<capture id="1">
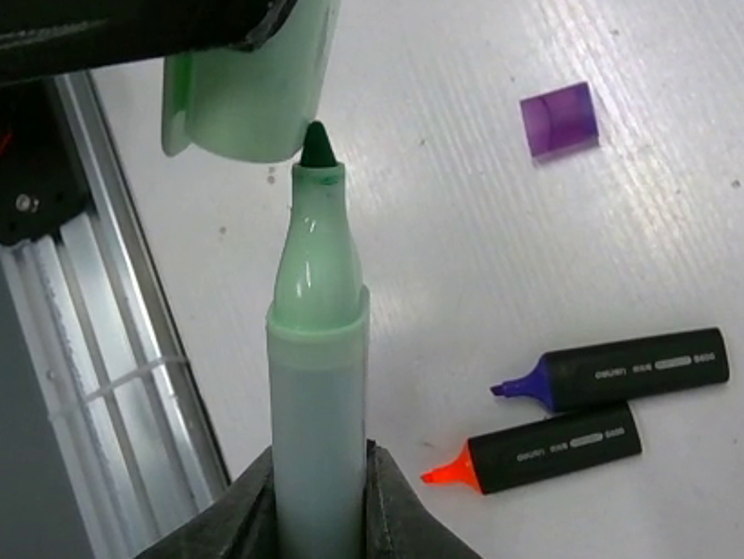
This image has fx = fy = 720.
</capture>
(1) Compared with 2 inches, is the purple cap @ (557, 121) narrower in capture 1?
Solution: Yes.
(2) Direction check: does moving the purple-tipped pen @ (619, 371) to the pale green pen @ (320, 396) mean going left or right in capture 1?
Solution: Left.
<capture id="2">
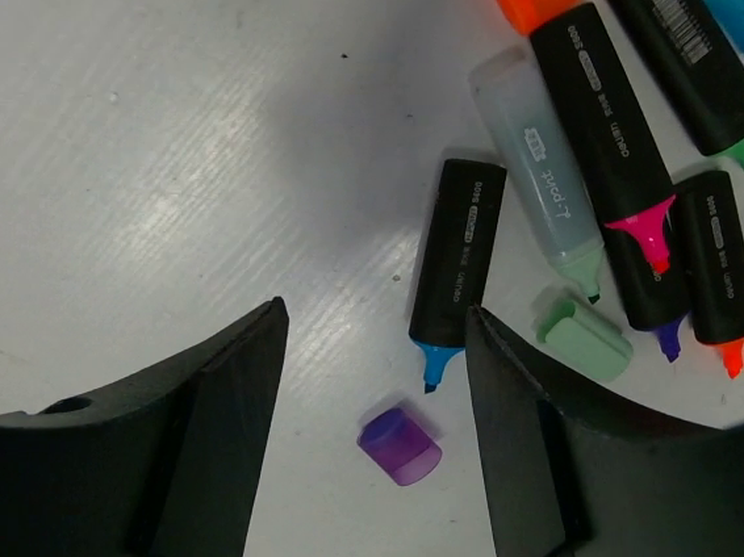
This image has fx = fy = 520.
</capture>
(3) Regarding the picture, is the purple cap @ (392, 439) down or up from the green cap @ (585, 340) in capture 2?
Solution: Down.
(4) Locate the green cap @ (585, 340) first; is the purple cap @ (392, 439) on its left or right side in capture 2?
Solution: Left.
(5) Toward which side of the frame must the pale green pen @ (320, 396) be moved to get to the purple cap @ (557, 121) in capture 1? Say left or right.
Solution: Right.
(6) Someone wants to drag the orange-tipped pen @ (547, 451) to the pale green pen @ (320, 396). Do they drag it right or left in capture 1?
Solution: Left.
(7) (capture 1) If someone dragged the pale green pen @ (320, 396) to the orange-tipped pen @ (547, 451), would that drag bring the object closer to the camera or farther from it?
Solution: Farther.
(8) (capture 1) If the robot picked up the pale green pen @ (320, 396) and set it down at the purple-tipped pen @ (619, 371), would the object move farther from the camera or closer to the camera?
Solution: Farther.
